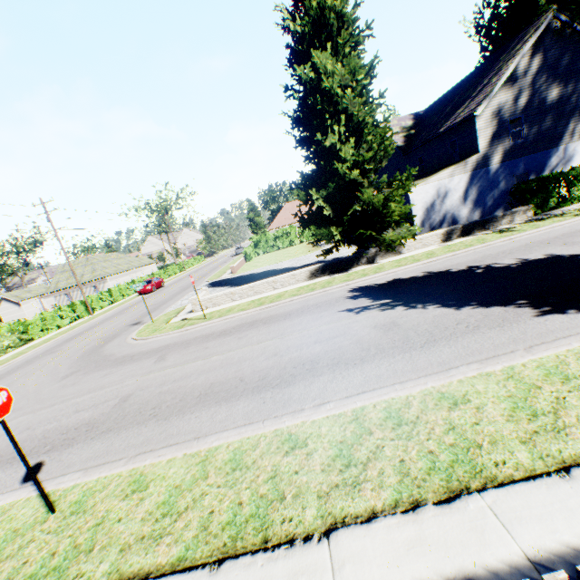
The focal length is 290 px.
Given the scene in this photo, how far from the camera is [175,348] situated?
11734 millimetres

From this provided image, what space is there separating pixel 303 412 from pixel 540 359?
4.32m

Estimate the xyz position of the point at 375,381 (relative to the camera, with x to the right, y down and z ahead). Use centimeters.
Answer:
(176, 187, 596)

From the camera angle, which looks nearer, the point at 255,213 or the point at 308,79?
the point at 308,79

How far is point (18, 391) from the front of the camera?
11953mm

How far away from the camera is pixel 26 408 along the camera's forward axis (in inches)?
387

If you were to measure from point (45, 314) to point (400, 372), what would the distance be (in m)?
30.4

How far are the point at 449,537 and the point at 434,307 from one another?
21.6 feet

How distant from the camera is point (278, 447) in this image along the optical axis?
4.76 metres

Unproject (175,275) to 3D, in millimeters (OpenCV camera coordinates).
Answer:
(-21199, -2597, 53625)

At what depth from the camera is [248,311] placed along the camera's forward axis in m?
14.0

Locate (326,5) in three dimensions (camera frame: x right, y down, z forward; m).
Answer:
(1.72, -13.33, 13.60)

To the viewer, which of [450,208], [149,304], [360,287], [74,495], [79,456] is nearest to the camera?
[74,495]

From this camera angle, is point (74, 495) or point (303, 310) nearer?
point (74, 495)

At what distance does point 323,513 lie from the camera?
11.5 ft

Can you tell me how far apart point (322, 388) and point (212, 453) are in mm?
2472

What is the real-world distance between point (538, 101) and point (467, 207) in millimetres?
7565

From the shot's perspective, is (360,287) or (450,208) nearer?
(360,287)

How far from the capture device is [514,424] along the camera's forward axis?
3.96 meters

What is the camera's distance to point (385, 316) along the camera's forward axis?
8.96 metres

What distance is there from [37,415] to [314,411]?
9082mm

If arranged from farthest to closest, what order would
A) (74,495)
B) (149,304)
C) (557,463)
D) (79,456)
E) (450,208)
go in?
(149,304) > (450,208) > (79,456) > (74,495) > (557,463)

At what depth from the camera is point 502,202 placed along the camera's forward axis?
781 inches
